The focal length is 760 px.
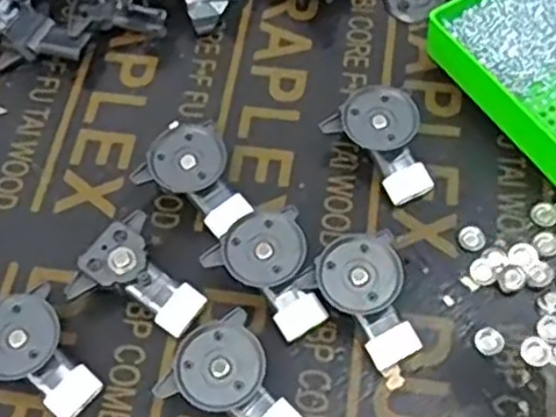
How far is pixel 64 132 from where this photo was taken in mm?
474

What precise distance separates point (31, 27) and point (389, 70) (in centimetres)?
23.7

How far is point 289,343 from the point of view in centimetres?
40.0

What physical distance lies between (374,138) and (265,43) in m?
0.117

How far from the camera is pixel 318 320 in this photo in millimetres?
399

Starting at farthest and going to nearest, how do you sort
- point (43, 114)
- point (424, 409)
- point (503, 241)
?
point (43, 114), point (503, 241), point (424, 409)

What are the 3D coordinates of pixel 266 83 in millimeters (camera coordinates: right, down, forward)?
(-7, -81, 486)

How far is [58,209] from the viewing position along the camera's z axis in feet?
1.473

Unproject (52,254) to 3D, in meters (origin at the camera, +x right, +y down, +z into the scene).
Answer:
(-0.130, 0.027, 0.436)

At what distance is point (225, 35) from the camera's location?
50.8 centimetres

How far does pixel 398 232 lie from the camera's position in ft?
1.419

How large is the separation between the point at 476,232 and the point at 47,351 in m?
0.240

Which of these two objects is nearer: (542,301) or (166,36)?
(542,301)

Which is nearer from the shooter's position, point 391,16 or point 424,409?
point 424,409

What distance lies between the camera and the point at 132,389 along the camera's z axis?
0.394 metres

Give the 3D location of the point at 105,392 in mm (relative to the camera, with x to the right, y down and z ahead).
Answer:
(-90, 95, 392)

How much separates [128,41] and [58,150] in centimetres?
9.3

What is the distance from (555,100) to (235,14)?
217mm

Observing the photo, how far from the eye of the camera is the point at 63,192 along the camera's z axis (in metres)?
0.455

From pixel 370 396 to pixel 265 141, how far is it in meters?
0.168

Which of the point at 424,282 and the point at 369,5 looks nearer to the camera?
the point at 424,282

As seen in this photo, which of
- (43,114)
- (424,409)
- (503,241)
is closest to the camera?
(424,409)

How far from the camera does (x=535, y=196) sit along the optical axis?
43.8 centimetres
